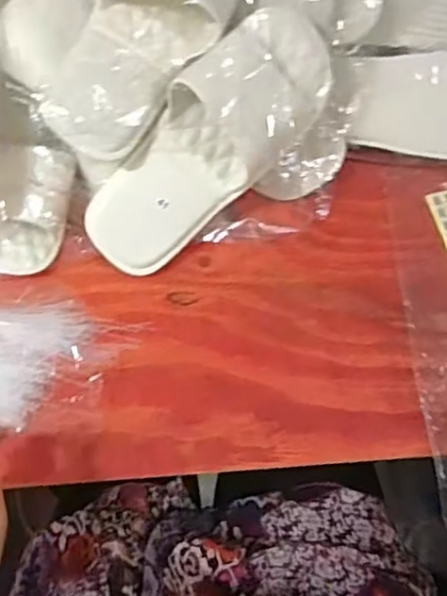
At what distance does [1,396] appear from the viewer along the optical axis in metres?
0.550

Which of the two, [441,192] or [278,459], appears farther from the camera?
[441,192]

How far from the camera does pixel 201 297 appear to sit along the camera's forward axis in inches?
24.21

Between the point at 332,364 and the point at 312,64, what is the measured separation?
0.278 meters

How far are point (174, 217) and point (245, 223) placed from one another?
0.067 metres

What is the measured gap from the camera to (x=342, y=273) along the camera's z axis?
2.111ft

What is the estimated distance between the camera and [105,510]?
21.89 inches

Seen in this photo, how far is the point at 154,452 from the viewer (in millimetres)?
565

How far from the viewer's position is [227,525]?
1.960 feet

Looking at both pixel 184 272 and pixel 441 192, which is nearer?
pixel 184 272

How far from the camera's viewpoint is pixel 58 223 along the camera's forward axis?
60.9cm

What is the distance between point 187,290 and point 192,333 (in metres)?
0.043

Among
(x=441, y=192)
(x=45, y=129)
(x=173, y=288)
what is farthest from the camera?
(x=441, y=192)

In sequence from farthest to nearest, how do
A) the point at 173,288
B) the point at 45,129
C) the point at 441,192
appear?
1. the point at 441,192
2. the point at 173,288
3. the point at 45,129

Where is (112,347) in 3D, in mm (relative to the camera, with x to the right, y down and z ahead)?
(-104, 46, 582)

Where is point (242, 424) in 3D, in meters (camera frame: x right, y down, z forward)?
(0.016, 0.117, 0.583)

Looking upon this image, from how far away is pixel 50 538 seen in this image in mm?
541

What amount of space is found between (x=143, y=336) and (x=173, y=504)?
0.158 meters

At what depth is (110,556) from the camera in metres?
0.519

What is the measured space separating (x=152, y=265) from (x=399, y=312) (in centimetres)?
24.4

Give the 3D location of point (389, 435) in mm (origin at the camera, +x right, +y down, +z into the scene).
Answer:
(148, 125, 588)

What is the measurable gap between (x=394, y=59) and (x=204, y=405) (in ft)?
1.243

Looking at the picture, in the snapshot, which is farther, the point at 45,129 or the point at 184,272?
the point at 184,272
